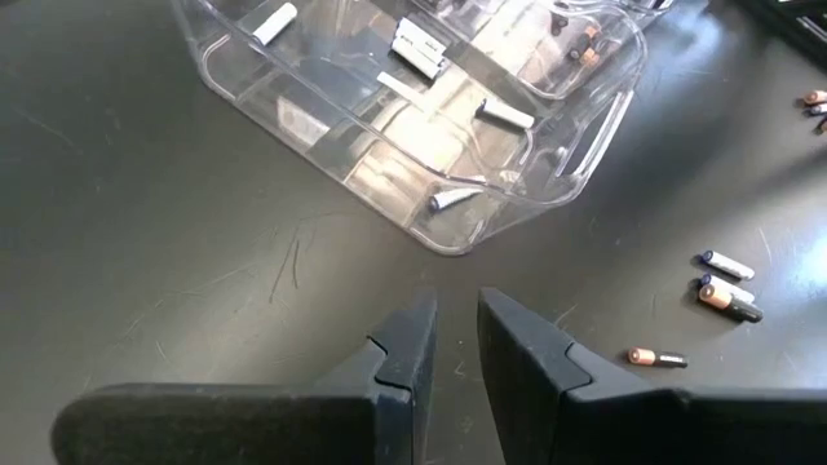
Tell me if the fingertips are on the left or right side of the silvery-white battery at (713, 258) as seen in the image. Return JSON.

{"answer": "left"}

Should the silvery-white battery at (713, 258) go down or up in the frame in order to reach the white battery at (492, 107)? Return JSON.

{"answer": "up"}

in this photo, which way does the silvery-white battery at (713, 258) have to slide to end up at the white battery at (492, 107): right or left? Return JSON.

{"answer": "left"}

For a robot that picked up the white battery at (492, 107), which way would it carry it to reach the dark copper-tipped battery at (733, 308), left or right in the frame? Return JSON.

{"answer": "right"}

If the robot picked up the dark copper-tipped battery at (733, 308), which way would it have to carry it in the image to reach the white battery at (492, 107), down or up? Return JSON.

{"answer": "up"}

